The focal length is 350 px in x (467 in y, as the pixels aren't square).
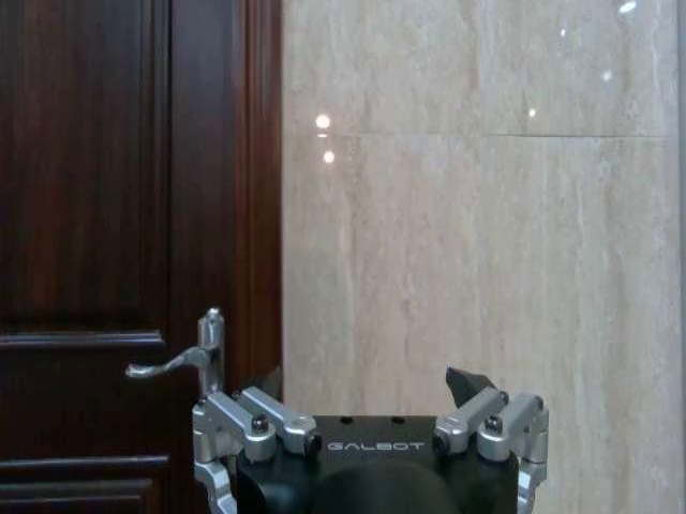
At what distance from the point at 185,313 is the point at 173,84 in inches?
10.11

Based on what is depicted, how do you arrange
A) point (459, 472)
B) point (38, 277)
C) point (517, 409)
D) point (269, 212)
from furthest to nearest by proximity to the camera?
point (38, 277)
point (269, 212)
point (517, 409)
point (459, 472)

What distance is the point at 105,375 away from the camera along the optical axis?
50.9 centimetres

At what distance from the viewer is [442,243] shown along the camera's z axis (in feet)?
1.400

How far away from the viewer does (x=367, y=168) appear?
1.404 ft

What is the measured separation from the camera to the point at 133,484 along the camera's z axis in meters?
0.506

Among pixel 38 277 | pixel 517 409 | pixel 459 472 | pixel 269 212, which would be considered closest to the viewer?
pixel 459 472

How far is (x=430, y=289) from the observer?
1.395 ft

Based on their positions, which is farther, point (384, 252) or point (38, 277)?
point (38, 277)

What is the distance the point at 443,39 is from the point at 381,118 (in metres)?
0.109

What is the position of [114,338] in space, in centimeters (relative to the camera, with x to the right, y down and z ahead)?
(-34.0, 8.3, 50.9)

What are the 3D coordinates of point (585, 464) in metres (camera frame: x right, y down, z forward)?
(0.294, 0.185, 0.423)

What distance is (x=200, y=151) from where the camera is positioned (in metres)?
0.515

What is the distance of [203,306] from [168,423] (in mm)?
137

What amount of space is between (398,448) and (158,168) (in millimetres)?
510

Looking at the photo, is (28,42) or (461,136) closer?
(461,136)

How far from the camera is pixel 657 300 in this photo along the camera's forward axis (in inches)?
16.94

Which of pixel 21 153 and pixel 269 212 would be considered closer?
pixel 269 212

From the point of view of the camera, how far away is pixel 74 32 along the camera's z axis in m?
0.519

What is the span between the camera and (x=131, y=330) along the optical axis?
512 mm

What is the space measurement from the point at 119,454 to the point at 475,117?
606 mm

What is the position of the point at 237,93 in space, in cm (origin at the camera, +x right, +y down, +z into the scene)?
(-13.0, -15.2, 41.6)

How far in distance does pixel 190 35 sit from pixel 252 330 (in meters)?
0.358
